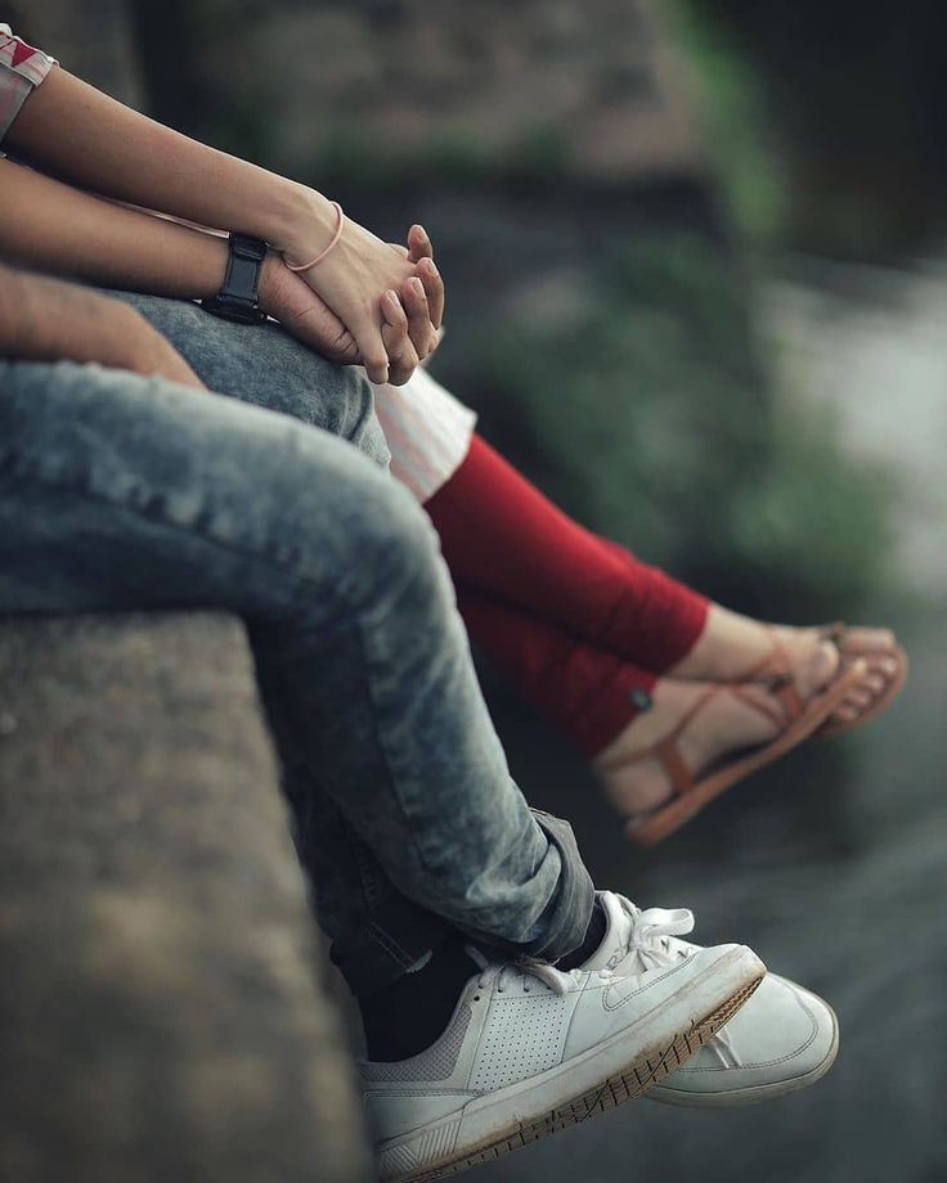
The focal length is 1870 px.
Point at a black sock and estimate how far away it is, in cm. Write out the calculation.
Location: (416, 1004)
Opposite edges: (368, 1057), (465, 953)
Size in the image = √((465 - 368)² + (1057 - 953)²) = 142 px
True size ≈ 9.6 cm
Distance = focal length · true size / size in the image = 1870 · 9.6 / 142 = 126.4 cm
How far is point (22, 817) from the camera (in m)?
0.997
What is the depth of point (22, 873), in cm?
97.7
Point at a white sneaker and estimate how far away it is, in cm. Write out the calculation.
Location: (748, 1040)
Opposite edges: (601, 902), (807, 1084)
Size in the image = √((807 - 601)² + (1084 - 902)²) = 275 px
True size ≈ 19.7 cm
Distance = focal length · true size / size in the image = 1870 · 19.7 / 275 = 134.0 cm
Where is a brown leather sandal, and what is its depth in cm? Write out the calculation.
Location: (745, 761)
Opposite edges: (627, 828), (861, 661)
Size in the image = √((861 - 627)² + (828 - 661)²) = 287 px
True size ≈ 26.1 cm
Distance = focal length · true size / size in the image = 1870 · 26.1 / 287 = 170.1 cm
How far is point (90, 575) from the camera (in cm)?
108.2
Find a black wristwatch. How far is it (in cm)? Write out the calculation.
Location: (239, 282)
Opposite edges: (232, 319), (250, 238)
Size in the image = √((250 - 232)² + (319 - 238)²) = 83 px
True size ≈ 5.7 cm
Distance = focal length · true size / size in the image = 1870 · 5.7 / 83 = 128.4 cm
